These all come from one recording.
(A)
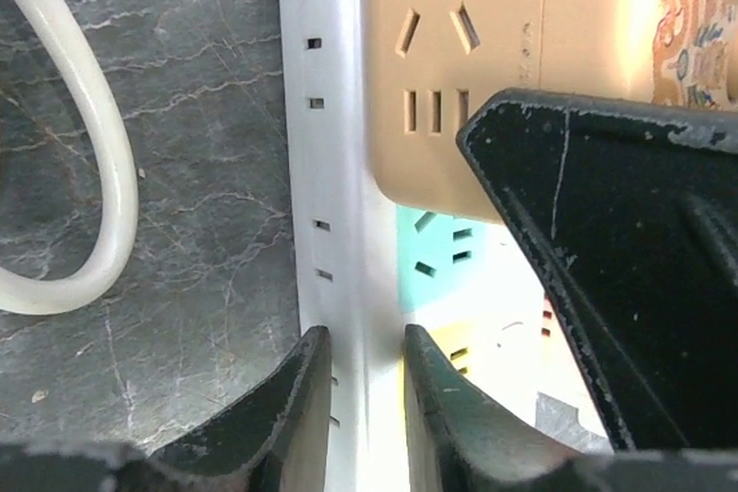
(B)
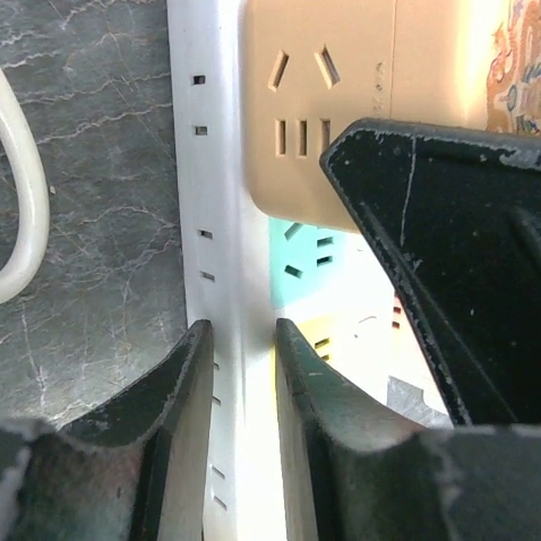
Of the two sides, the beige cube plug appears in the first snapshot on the right.
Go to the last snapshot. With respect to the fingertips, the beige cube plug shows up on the right side of the frame.
